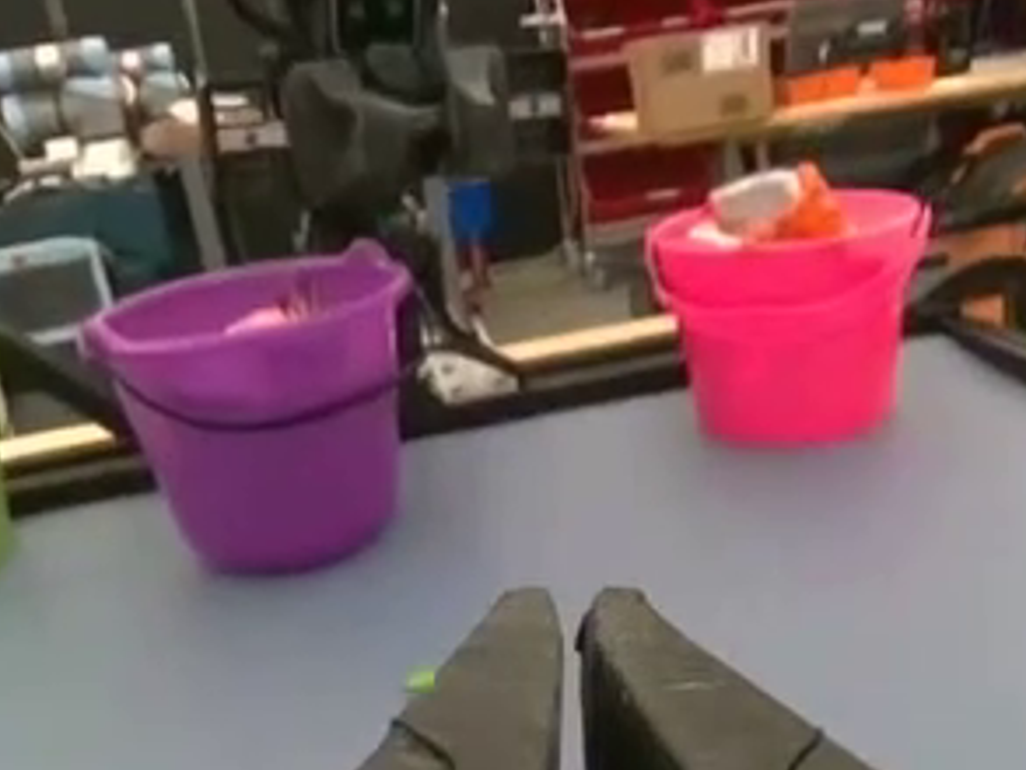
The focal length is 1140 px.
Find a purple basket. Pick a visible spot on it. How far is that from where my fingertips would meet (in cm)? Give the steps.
Where the fingertips would meet: at (578, 624), depth: about 10.9 cm
Purple basket: at (260, 407), depth: about 51.5 cm
Forward = object depth - fingertip depth = 51.5 - 10.9 = 40.6 cm
Right of the fingertips: about -10.4 cm
Down from the fingertips: about -2.9 cm
Distance = sqrt(forward^2 + right^2 + down^2) = sqrt(40.6^2 + (-10.4)^2 + (-2.9)^2) = 42.0 cm
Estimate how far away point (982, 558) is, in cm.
48.0
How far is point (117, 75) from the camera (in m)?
2.495
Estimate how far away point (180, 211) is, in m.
2.660
